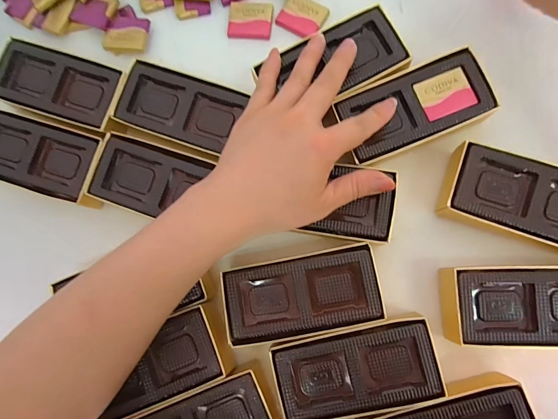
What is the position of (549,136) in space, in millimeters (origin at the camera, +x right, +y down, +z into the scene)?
(224, -60, 286)

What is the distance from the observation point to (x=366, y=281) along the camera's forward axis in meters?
0.248

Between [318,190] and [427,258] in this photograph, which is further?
[427,258]

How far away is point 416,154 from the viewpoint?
0.289 metres

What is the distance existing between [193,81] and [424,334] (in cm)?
26.0

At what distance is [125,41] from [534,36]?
35.7cm

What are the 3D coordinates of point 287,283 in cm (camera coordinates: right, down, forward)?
(0.7, 5.7, 26.0)

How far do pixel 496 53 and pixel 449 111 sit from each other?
3.50 inches

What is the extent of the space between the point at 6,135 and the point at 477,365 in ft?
1.430

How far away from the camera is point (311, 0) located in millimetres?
314

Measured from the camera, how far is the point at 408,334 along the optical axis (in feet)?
0.795

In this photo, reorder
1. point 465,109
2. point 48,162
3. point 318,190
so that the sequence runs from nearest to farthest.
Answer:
1. point 318,190
2. point 465,109
3. point 48,162

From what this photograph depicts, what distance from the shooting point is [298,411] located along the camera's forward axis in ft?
0.787

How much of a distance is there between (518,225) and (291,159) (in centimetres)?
17.2

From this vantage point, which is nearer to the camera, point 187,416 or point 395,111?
point 187,416

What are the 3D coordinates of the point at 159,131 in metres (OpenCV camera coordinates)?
(-0.097, -0.063, 0.282)

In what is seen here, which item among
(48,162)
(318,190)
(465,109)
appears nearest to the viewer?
(318,190)

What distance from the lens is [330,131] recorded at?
9.39 inches

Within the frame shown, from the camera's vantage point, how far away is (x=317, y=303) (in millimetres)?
255

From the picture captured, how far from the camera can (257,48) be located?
0.318 m

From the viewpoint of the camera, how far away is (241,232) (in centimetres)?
21.9

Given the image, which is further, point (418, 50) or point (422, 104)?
point (418, 50)

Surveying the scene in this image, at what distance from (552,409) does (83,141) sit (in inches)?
16.64
